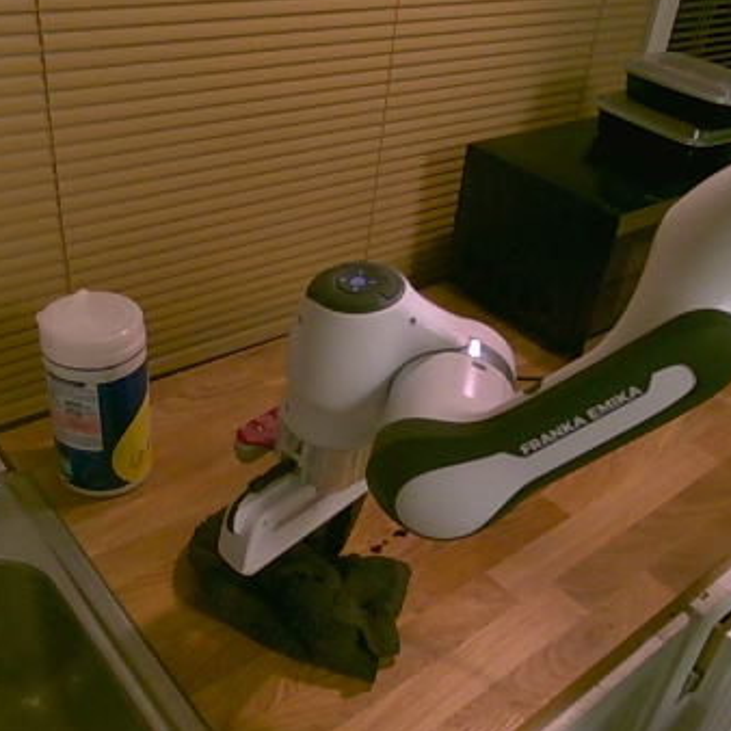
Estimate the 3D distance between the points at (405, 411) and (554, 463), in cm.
10.6
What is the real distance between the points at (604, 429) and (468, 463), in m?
0.087
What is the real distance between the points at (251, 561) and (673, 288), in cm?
38.8
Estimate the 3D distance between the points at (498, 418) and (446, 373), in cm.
7.3
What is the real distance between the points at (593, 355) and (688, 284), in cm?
6.9
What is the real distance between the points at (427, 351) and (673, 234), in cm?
18.7
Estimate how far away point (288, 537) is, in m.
0.731
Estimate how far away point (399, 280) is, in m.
0.630
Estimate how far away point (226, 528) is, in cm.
70.4
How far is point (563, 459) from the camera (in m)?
0.551
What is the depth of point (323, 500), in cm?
74.3
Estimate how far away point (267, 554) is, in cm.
71.8
